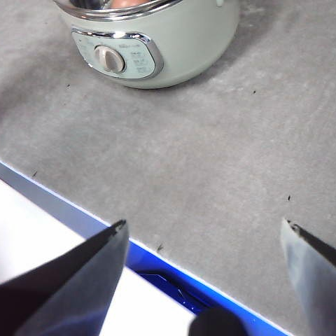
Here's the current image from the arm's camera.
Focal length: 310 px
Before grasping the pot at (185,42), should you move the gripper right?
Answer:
No.
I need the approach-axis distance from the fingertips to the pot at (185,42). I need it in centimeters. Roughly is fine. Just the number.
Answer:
32
